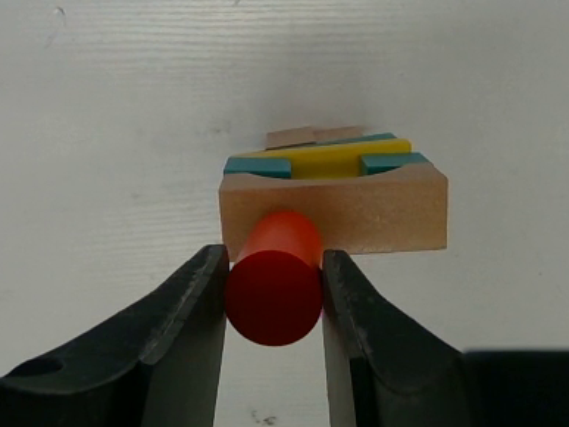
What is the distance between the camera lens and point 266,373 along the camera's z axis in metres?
0.36

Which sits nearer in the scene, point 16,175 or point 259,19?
point 259,19

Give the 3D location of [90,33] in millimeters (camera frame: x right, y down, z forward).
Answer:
(-102, -94, 299)

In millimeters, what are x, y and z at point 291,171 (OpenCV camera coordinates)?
(3, -16, 214)

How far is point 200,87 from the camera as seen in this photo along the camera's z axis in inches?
12.12

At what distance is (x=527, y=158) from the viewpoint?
0.32 meters

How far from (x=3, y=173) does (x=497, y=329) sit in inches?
11.93

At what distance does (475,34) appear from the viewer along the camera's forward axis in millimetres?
301

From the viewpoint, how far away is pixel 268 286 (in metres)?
0.14

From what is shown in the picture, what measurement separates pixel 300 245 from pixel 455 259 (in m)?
0.21

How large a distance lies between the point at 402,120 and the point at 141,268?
171 millimetres

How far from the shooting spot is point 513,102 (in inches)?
12.25

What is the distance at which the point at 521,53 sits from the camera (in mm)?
303

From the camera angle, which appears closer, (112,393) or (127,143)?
(112,393)

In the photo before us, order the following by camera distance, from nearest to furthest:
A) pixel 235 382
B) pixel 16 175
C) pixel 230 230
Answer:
1. pixel 230 230
2. pixel 16 175
3. pixel 235 382

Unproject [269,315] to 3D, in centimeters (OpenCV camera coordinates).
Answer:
(-0.3, 2.5, 14.0)

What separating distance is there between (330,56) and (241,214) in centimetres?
15.0

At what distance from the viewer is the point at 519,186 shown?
0.33m

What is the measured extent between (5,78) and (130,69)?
6.7 centimetres

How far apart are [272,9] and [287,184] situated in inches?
5.81

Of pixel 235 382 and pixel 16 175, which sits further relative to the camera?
pixel 235 382

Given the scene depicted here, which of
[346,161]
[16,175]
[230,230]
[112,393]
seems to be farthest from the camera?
[16,175]

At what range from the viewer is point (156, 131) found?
315 mm
